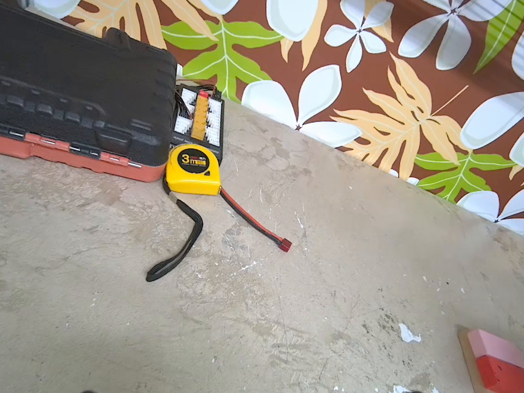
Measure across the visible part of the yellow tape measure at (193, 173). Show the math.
Real span ~ 5.5 cm
Opposite edges: (192, 193), (195, 145)
Span in pixels = sqrt((195 - 192)**2 + (193 - 145)**2) = 48 px
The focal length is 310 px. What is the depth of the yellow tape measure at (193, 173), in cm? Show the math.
Depth = focal length * real span / span in pixels = 310 * 5.5 / 48 = 35.5 cm
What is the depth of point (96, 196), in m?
0.29
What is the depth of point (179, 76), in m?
0.53
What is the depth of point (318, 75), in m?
0.52
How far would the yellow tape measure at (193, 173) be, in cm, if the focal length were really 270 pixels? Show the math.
Depth = focal length * real span / span in pixels = 270 * 5.5 / 48 = 30.9 cm
